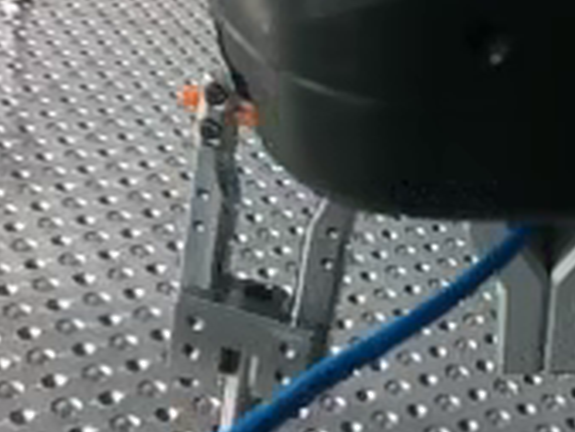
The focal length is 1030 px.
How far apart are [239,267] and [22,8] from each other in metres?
0.287

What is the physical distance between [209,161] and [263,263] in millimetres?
254

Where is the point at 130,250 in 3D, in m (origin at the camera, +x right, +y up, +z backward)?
(-0.064, -0.015, -0.447)

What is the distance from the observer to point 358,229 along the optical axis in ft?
1.595

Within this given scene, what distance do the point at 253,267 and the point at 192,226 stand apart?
243 mm

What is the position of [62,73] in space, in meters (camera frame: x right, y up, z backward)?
(-0.116, 0.075, -0.587)

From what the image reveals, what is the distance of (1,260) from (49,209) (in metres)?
0.045

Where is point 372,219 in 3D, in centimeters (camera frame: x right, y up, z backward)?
(4.0, -0.1, -49.7)

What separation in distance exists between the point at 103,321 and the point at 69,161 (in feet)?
0.398

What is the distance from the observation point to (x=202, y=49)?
647 mm

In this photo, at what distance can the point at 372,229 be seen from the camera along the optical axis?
1.600 feet

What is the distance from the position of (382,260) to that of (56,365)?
15.6 cm

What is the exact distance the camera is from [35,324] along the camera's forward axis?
0.395 m

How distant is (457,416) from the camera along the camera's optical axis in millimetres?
376

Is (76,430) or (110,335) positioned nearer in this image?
(76,430)

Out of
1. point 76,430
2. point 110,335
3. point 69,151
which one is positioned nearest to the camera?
point 76,430

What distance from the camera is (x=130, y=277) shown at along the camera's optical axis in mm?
429

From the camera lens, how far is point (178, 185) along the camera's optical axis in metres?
0.499

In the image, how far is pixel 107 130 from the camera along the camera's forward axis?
0.537 meters

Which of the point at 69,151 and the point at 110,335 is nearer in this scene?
the point at 110,335

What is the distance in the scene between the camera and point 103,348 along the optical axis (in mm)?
387

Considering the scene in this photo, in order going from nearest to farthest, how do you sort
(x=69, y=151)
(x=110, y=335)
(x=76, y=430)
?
1. (x=76, y=430)
2. (x=110, y=335)
3. (x=69, y=151)
